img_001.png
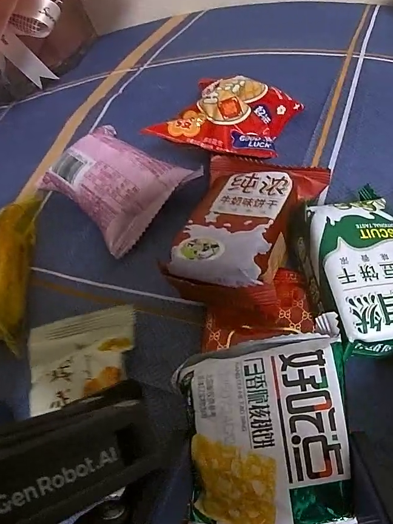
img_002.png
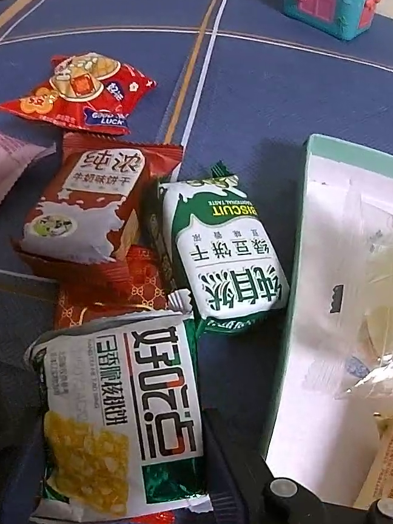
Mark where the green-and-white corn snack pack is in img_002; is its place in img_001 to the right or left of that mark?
right

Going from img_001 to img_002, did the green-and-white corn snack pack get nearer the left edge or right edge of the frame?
left edge

